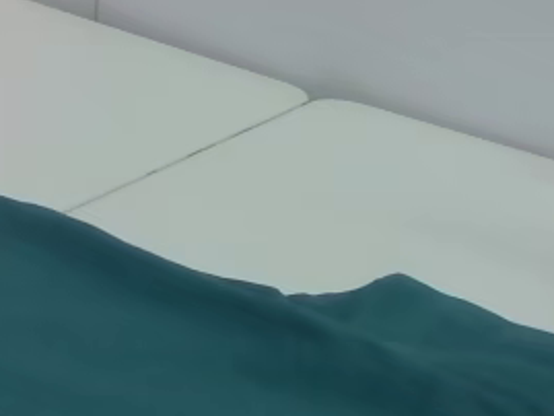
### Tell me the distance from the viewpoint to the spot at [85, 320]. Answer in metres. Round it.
Approx. 0.50 metres

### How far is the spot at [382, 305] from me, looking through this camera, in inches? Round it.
Approx. 22 inches

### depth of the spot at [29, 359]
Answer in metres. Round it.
Approx. 0.46 metres

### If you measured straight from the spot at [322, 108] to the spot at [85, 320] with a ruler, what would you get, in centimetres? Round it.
Approx. 37 centimetres

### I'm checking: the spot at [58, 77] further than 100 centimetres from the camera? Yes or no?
No

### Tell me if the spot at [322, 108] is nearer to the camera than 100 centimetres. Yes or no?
Yes

